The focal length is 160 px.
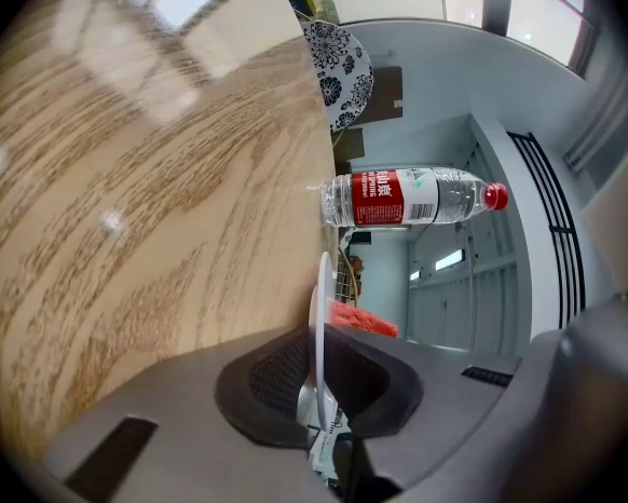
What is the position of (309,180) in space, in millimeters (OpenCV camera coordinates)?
(-5, -65, 141)

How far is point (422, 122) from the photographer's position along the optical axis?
5.455ft

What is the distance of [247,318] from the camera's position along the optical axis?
0.069 metres

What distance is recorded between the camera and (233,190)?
6.1cm

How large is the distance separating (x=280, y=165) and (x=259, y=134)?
0.024 metres

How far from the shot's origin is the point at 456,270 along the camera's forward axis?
2359 millimetres

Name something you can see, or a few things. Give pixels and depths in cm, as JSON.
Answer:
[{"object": "watermelon", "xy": [362, 320], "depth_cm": 13.1}]

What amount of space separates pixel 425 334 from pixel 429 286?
119.3cm

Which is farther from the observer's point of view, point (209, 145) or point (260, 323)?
point (260, 323)

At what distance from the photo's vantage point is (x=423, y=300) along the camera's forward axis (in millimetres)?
3696

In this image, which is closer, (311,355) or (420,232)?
(311,355)

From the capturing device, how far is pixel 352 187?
15.6 centimetres

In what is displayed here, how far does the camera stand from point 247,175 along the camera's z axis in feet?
0.223

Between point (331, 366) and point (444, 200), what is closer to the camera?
point (331, 366)

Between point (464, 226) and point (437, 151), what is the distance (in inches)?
52.79

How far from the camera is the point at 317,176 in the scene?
165mm

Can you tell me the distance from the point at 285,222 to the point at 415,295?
488.7 cm

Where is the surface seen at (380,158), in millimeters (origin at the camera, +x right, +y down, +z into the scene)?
(1189, -1665, 2536)
